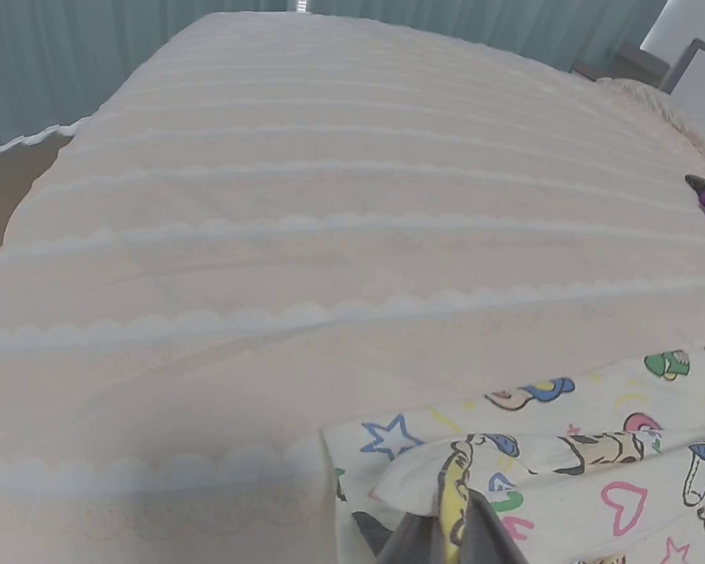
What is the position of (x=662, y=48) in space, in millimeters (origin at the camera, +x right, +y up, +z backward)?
(1483, 1328, -1062)

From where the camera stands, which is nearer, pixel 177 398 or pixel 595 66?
pixel 177 398

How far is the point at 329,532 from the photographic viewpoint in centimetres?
11.4

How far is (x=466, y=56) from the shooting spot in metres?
0.74

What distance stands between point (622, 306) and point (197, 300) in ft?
0.98

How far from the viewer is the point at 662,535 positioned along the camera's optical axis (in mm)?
81

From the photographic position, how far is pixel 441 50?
734 mm

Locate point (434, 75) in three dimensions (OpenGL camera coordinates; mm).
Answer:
(125, 373, -542)

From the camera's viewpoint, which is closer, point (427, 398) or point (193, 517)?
point (193, 517)

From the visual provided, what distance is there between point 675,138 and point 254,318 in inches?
52.74

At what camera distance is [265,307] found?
18.9 cm

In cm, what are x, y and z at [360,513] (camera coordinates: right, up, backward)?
(-0.1, -8.2, -10.5)

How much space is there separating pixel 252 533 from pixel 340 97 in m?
0.45

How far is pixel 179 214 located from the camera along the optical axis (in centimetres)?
23.8

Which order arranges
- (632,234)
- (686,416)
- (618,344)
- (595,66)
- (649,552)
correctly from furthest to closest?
(595,66) > (632,234) > (618,344) > (686,416) > (649,552)

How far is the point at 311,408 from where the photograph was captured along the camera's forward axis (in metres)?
0.15

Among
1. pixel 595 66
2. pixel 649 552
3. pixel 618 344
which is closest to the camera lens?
pixel 649 552

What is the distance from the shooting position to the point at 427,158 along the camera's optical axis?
31.9 centimetres

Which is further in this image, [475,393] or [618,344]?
[618,344]

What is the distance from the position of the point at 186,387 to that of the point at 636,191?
0.57 metres

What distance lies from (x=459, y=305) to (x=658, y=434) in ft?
0.46

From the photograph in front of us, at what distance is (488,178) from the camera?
0.31m

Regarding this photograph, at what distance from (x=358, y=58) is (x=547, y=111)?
0.36 meters
